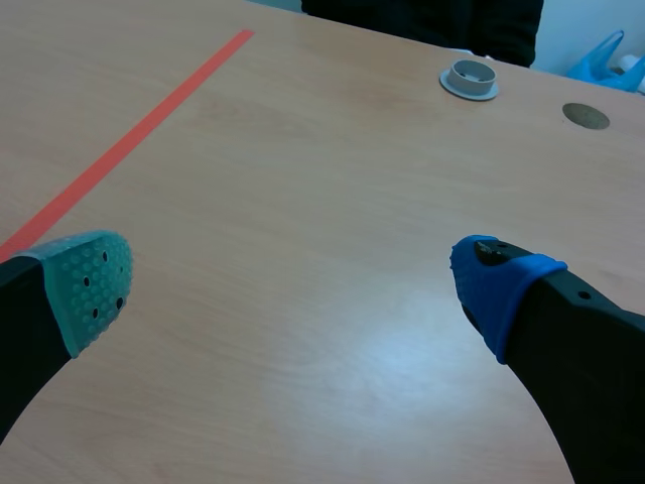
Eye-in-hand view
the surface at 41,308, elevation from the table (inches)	7.5
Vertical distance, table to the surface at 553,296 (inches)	8.1
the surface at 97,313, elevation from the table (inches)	6.9
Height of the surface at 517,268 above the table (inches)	8.0
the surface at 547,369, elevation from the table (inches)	7.7
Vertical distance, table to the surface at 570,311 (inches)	8.2
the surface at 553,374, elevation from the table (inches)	7.7
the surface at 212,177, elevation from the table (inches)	0.0
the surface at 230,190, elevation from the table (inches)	0.0
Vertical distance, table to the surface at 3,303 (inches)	7.8
